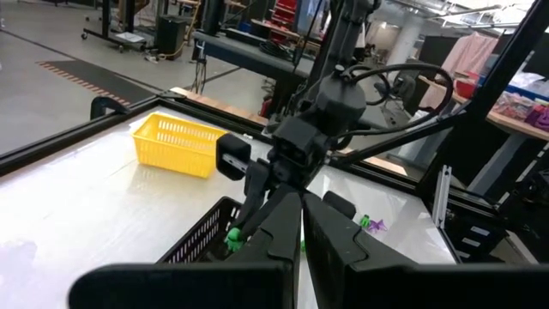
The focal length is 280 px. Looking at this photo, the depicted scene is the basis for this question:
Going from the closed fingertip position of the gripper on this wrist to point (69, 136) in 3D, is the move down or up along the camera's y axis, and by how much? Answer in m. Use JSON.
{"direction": "up", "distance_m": 0.053}

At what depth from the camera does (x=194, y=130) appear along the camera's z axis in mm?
560

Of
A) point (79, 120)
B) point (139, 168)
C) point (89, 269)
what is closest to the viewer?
point (89, 269)

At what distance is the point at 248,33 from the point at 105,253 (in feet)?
3.459

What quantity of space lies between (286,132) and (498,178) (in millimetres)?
2450

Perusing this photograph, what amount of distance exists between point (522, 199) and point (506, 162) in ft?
5.665

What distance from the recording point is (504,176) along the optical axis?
2.070 m

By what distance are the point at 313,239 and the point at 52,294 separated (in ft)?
1.022

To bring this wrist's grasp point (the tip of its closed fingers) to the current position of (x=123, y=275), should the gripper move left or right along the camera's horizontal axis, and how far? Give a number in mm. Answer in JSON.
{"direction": "left", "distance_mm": 29}

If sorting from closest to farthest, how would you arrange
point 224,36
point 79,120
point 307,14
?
point 307,14 → point 224,36 → point 79,120

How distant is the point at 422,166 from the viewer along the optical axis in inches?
117.73

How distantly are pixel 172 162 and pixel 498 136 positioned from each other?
291.6 centimetres

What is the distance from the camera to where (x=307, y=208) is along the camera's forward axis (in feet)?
0.301

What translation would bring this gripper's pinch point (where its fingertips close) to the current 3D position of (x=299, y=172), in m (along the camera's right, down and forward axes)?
(0.017, 0.000, 0.217)

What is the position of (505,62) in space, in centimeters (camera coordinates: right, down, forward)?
(46.1, -19.1, 55.4)

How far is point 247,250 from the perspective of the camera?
0.063m

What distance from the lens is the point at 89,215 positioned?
0.361m

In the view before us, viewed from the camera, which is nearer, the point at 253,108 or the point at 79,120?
the point at 79,120

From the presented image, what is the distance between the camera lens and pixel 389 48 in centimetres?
478.2

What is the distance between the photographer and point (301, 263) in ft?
1.298

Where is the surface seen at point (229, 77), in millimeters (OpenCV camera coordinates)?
(-675, -1126, 3942)

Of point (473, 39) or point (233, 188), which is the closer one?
point (233, 188)

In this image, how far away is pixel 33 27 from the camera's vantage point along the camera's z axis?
11.447ft

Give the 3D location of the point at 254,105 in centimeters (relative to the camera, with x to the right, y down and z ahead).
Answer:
(-26.5, -60.7, 326.0)

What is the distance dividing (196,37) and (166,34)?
3.336m

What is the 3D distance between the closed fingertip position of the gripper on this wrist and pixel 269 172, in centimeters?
21.7

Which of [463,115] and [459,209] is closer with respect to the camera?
[463,115]
